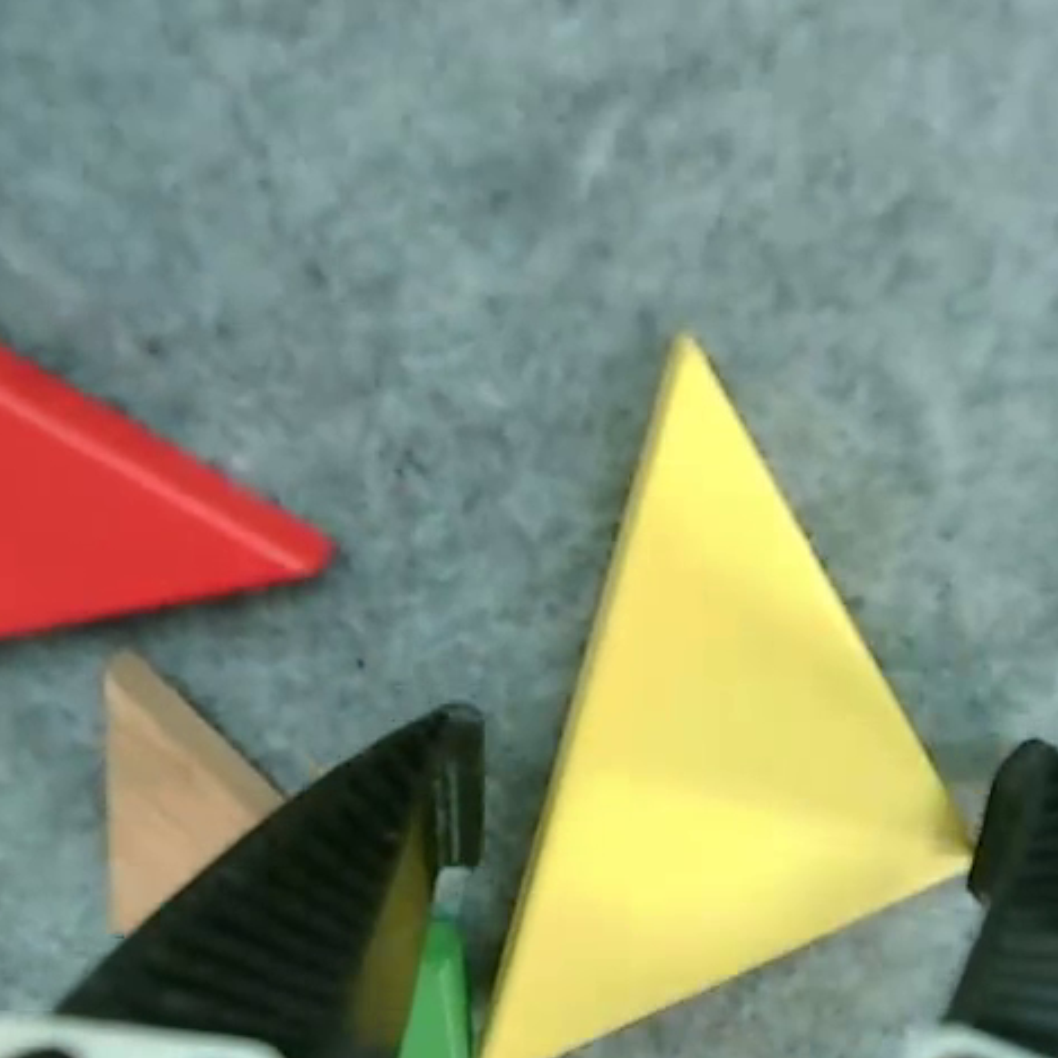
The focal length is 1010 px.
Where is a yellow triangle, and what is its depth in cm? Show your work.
Position in the image: (750, 799)
Edges: (571, 706), (952, 810)
Size in pixels = √((952 - 571)² + (810 - 706)²) = 395 px
Physical size ≈ 4.4 cm
Depth = focal length × physical size / size in pixels = 1010 × 4.4 / 395 = 11.3 cm
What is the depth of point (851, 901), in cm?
11.6
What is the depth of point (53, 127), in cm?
9.6
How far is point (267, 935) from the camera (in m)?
0.09
